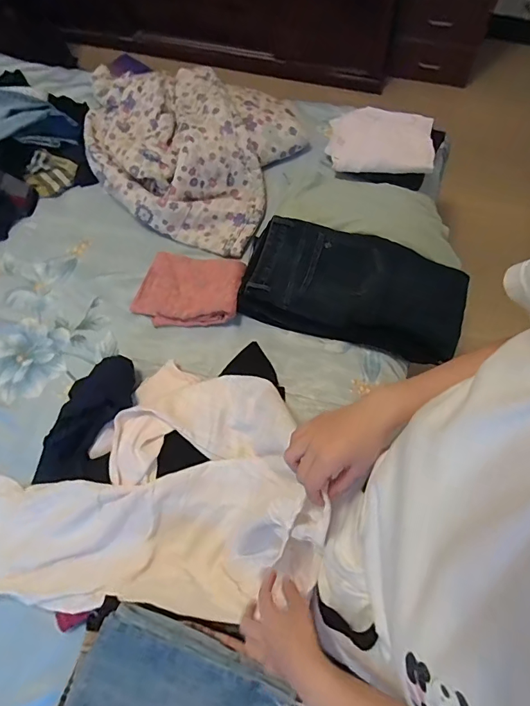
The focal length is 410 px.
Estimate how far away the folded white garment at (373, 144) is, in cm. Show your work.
Edge pixels: (325, 148), (434, 149)
Real size ≈ 29.4 cm
Apparent size = √((434 − 325)² + (149 − 148)²) = 109 px
Depth = focal length × real size ÷ apparent size = 410 × 29.4 ÷ 109 = 110.6 cm
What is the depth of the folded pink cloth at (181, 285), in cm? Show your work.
Edge pixels: (136, 293), (238, 293)
Real size ≈ 24.6 cm
Apparent size = 238 − 136 = 102 px
Depth = focal length × real size ÷ apparent size = 410 × 24.6 ÷ 102 = 98.9 cm
